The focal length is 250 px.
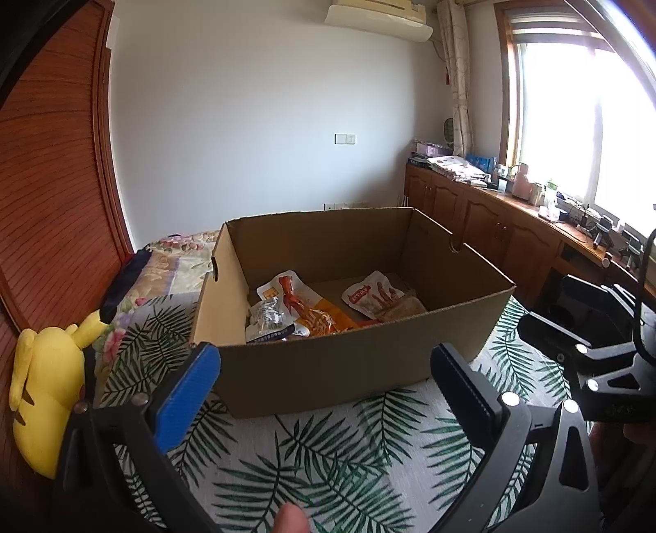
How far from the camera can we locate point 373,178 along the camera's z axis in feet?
6.769

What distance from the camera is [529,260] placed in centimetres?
102.3

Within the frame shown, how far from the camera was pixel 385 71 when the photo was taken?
154.9cm

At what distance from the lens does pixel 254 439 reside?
0.199m

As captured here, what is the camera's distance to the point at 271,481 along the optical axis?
0.163m

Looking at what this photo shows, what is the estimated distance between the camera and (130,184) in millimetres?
1512

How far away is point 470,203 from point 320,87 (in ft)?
4.522

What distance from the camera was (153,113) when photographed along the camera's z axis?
128.1 centimetres

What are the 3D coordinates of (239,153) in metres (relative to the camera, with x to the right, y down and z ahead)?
(-0.660, -0.906, 1.683)

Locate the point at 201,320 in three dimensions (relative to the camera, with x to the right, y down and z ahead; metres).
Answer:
(-0.098, 0.038, 0.178)

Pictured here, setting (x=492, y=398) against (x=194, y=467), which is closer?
(x=492, y=398)

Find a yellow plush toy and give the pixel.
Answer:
(45, 390)

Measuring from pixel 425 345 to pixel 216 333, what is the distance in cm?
18.5

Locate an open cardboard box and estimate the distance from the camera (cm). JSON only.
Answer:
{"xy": [328, 369], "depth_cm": 18.9}

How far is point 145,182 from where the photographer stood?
1554 mm

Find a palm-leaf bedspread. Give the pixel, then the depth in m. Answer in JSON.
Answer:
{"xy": [328, 459], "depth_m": 0.186}

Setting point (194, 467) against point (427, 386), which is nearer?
point (194, 467)

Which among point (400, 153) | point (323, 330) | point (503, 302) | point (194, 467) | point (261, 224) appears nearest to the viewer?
point (194, 467)

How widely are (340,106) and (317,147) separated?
0.394 meters

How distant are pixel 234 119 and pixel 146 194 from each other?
930 mm
